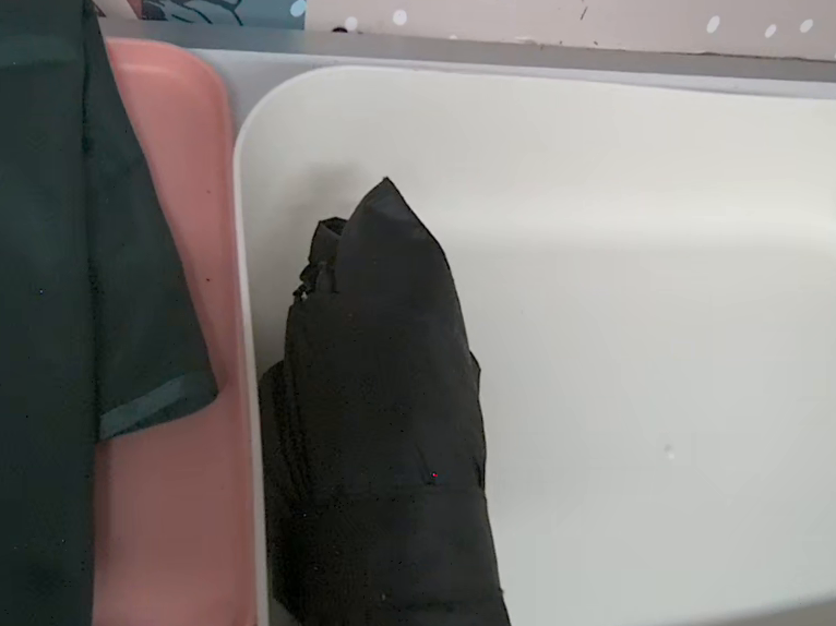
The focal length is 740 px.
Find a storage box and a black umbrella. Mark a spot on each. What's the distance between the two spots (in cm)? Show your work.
Storage box: at (760, 401), depth ≈ 34.3 cm
Black umbrella: at (389, 500), depth ≈ 21.2 cm
Difference in the image plane ≈ 16.6 cm
Depth difference = 34.3 - 21.2 = 13.1 cm
Distance = sqrt(difference in the image plane^2 + depth difference^2) = sqrt(16.6^2 + 13.1^2) = 21.1 cm
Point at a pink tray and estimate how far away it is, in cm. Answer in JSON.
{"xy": [181, 232], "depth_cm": 30.9}
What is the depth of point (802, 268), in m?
0.396
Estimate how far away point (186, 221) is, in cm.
31.3
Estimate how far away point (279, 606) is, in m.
0.232
